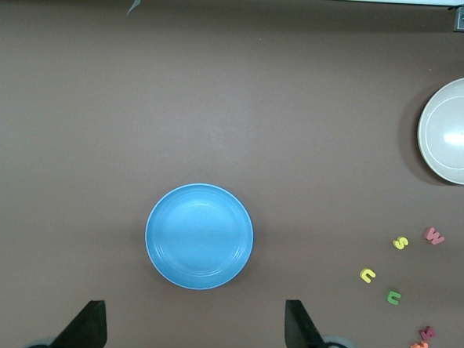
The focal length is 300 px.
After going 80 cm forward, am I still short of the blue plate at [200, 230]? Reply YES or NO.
NO
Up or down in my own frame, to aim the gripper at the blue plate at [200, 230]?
down
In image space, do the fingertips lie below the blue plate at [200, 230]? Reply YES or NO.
YES
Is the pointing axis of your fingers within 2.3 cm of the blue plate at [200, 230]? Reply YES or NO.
NO
